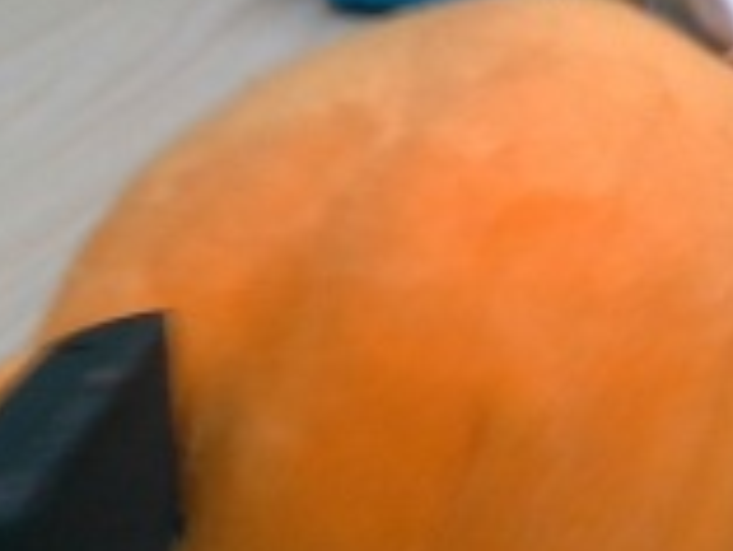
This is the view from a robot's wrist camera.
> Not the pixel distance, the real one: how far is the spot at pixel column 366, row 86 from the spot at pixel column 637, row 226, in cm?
3.3 cm
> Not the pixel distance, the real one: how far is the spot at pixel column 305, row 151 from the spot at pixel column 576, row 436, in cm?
4.0 cm
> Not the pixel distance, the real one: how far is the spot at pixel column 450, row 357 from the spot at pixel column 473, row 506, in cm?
1.3 cm
